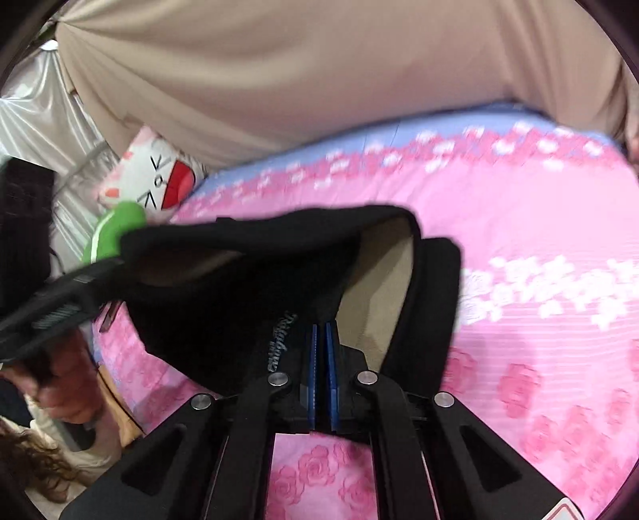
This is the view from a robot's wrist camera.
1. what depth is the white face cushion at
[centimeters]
70
